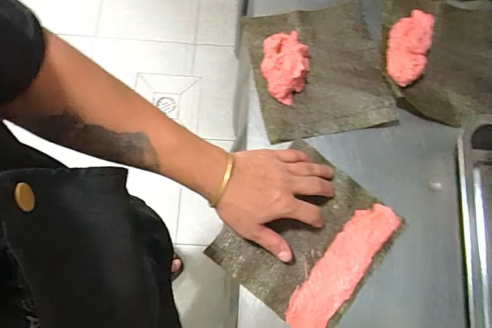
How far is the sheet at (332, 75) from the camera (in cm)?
53.4
